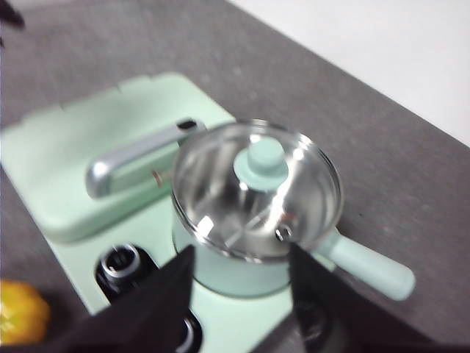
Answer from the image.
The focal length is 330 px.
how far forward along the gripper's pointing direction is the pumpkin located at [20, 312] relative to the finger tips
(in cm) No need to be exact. 13cm along the approach axis.
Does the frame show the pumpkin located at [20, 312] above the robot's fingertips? No.
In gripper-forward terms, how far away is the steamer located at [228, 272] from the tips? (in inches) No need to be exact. Around 5in to go.
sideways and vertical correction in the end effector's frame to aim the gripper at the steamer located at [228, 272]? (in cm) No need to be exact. The gripper should go 1cm to the left and 11cm down.
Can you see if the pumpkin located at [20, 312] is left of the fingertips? Yes.
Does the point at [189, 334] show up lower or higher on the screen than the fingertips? The point at [189, 334] is lower in the photo.
